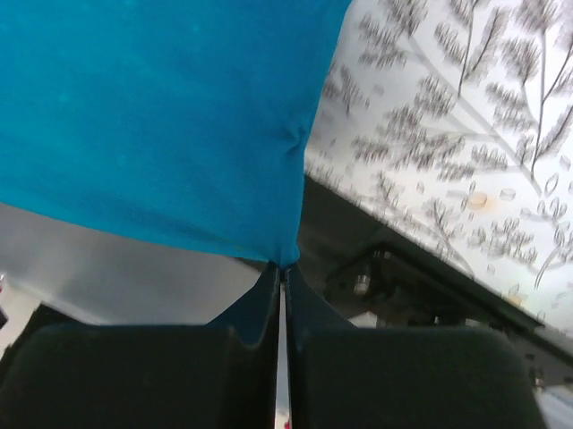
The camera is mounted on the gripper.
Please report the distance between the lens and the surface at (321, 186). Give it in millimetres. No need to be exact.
200
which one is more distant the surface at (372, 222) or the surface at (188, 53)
surface at (372, 222)
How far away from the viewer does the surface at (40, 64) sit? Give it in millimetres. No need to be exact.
166
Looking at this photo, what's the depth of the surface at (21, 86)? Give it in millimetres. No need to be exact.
175
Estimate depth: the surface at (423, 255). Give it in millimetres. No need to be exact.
219
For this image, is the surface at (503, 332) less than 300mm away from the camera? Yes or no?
yes
